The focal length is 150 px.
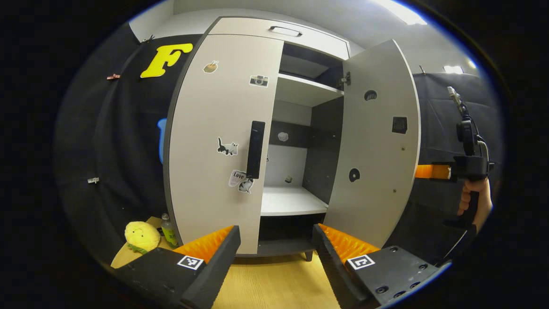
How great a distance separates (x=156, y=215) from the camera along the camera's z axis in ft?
2.095

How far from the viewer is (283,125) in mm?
717

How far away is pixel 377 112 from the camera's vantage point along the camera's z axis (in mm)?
299

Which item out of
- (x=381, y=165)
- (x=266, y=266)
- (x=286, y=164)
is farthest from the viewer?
(x=286, y=164)

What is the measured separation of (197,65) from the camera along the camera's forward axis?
30.7cm

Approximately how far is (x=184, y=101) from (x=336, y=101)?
0.499m

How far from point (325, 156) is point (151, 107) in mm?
924

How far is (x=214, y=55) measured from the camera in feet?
1.039

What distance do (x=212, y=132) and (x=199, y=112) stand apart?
7.0cm

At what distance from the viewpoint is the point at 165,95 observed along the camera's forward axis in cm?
60.4

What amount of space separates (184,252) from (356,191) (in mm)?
408

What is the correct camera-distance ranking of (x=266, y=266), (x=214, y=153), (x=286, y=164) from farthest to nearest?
(x=286, y=164) > (x=266, y=266) > (x=214, y=153)

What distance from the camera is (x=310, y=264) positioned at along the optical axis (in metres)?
0.496

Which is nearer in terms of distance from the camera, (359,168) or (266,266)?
(359,168)

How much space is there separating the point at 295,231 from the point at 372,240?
17.28 inches

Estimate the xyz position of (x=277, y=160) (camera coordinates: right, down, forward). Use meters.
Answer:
(0.014, 0.035, 0.731)

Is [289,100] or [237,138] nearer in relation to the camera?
[237,138]

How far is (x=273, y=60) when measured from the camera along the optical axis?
0.368 m

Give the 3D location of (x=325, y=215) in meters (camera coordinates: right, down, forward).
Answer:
(0.188, 0.252, 0.486)

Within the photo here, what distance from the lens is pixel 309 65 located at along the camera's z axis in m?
0.532

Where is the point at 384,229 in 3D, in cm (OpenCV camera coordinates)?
(24.7, 19.0, 23.1)

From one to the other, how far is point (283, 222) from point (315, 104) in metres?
0.682

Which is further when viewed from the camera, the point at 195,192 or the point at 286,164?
the point at 286,164
